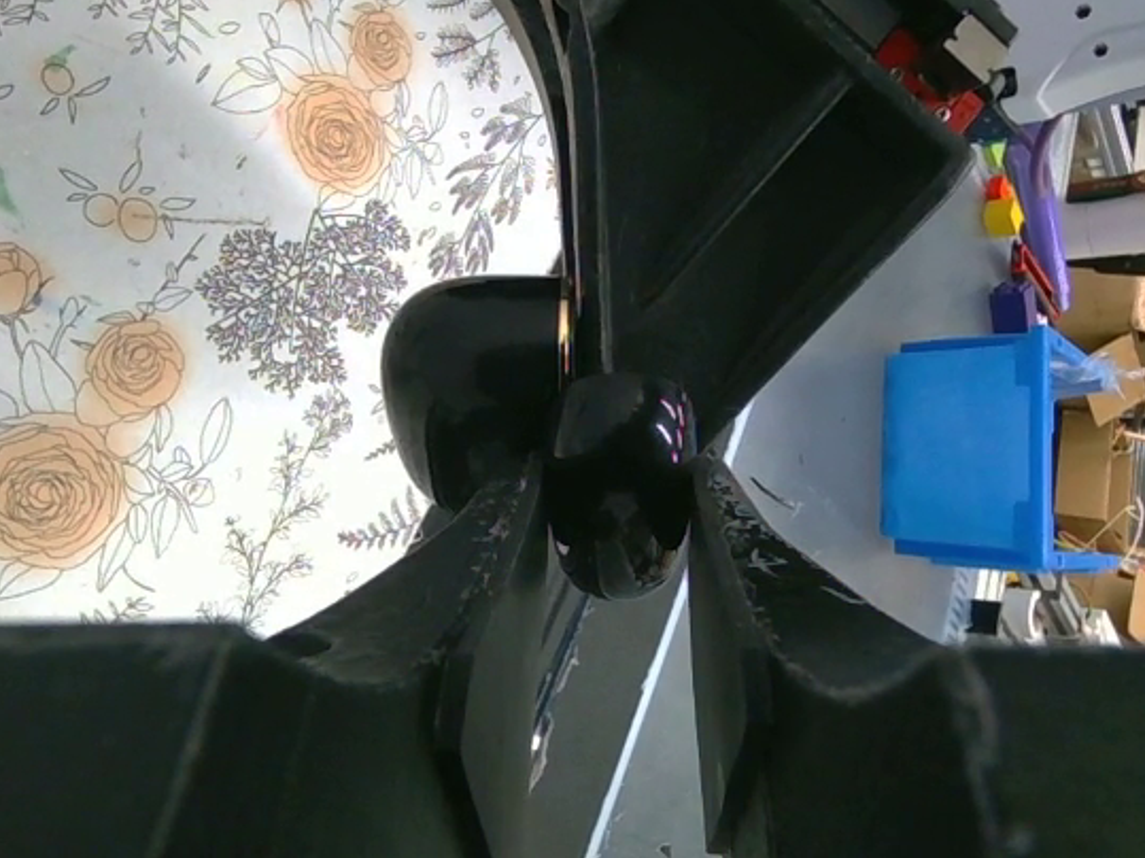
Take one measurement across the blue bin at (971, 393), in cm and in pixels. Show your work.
Physical span ≈ 14.9 cm
Edge pixels: (1000, 336), (1000, 568)
Span in pixels = 568 - 336 = 232 px
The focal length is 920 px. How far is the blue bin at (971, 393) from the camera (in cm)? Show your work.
Distance from the camera = focal length · physical span / span in pixels = 920 · 14.9 / 232 = 59.1 cm
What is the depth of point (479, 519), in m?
0.111
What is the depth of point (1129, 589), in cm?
310.5
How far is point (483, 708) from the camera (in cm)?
7.8
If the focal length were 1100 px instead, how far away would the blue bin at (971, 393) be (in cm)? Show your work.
Distance from the camera = focal length · physical span / span in pixels = 1100 · 14.9 / 232 = 70.6 cm
